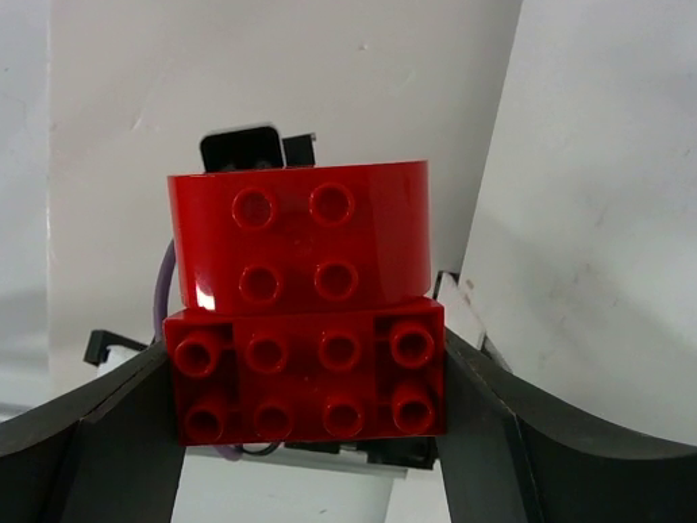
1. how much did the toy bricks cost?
can't tell from a photo
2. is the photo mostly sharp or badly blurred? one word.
sharp
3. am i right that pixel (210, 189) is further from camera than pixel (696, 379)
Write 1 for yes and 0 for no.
0
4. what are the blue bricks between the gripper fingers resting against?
the bricks are red, not blue
